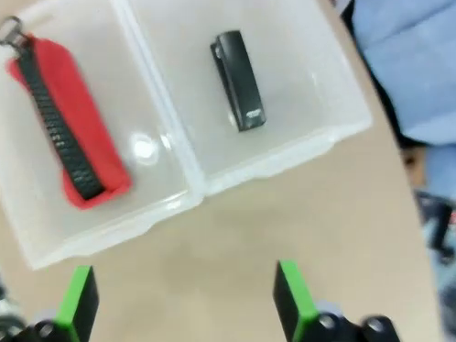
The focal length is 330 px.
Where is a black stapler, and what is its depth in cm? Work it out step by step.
Position in the image: (230, 54)
Edge pixels: (223, 33), (254, 128)
Apparent size = √((254 - 223)² + (128 - 33)²) = 100 px
Physical size ≈ 11.6 cm
Distance = focal length × physical size / apparent size = 330 × 11.6 / 100 = 38.3 cm
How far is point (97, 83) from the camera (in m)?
0.415
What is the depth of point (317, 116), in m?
0.406
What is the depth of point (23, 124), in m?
0.420
